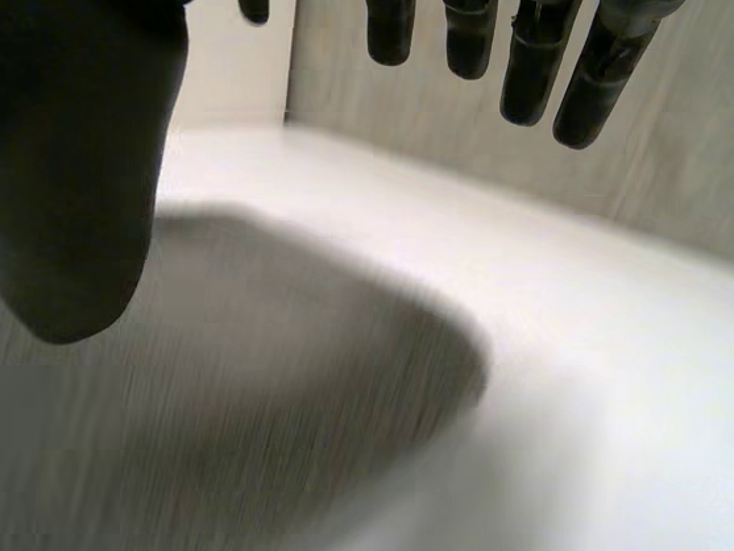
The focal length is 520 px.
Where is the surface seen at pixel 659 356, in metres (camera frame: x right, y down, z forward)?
(0.208, 0.058, 0.369)

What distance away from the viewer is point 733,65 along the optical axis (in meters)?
0.519

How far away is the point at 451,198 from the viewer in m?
0.644

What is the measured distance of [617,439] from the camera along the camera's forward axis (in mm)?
280

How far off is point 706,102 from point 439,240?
33.0 centimetres

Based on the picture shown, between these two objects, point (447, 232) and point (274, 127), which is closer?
point (447, 232)

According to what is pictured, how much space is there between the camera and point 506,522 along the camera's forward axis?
22.0 cm

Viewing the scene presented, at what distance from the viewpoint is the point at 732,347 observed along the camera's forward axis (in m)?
0.397

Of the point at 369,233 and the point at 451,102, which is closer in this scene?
the point at 369,233

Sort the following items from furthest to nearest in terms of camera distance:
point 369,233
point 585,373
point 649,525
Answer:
1. point 369,233
2. point 585,373
3. point 649,525

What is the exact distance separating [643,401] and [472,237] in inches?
9.88

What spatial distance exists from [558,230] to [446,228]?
14.5 centimetres

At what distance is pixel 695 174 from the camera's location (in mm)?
565

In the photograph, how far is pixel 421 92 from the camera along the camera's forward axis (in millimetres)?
744

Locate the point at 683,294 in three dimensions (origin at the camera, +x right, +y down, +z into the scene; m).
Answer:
(0.294, 0.018, 0.479)

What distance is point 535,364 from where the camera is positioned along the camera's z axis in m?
0.338

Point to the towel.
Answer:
(216, 393)

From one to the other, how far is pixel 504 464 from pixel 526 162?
1.666 feet
